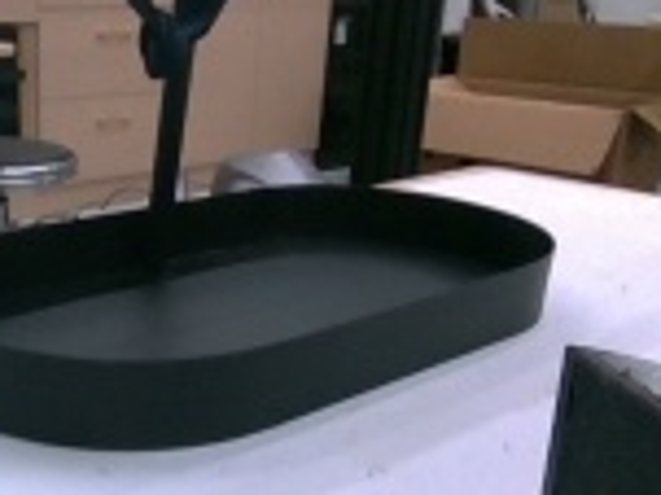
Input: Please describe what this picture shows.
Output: The picture shows a dark, shallow container with rounded ends on a white surface, with a cardboard box, light wooden drawers and part of a round stool seat in the background.
Input: camera to the tray at 242,317 distance pls
Reply in plain English.
Output: The tray at 242,317 sits 41 cm from the camera.
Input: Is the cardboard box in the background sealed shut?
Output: No, the cardboard box in the background is open.
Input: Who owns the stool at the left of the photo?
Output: The photo cannot tell.
